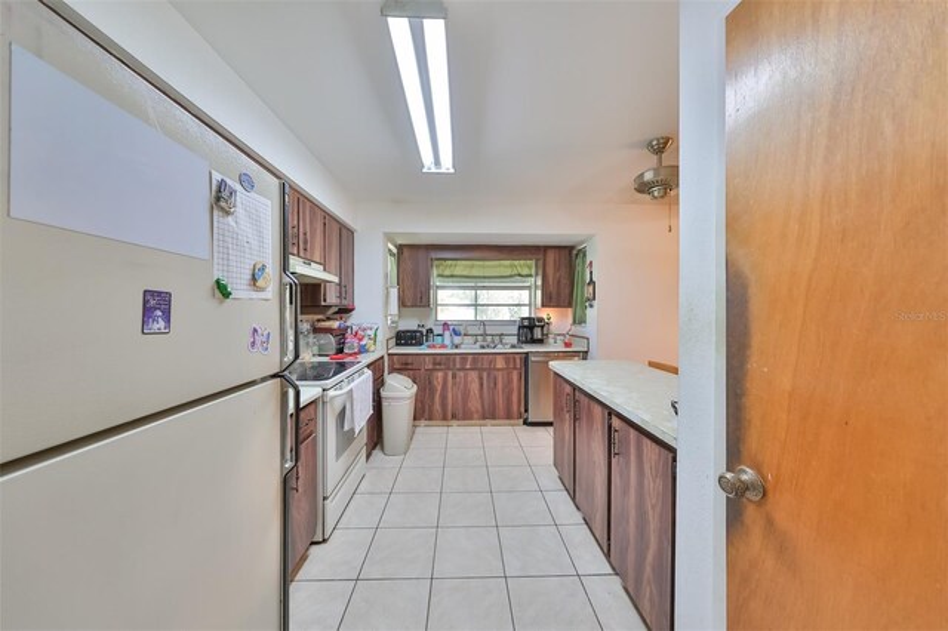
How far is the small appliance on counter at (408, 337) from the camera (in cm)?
405.1
